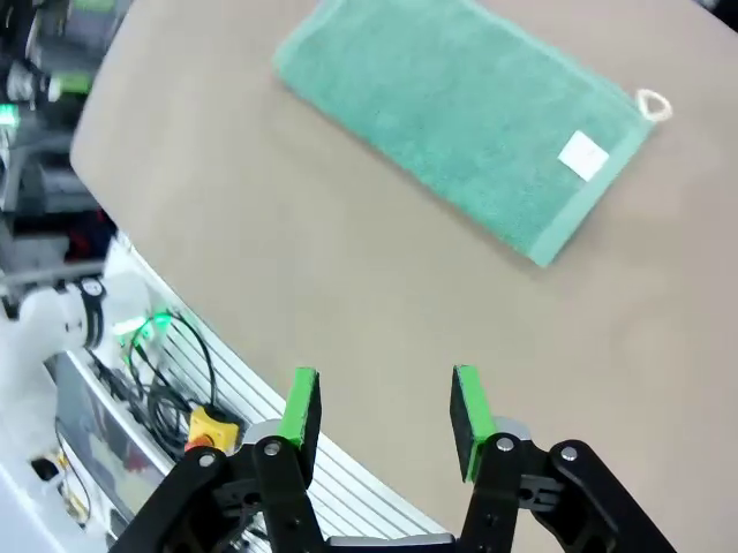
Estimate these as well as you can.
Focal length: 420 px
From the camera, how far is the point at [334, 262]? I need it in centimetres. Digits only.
41.2

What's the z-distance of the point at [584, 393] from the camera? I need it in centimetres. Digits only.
32.9

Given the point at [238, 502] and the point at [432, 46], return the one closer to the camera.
point at [238, 502]

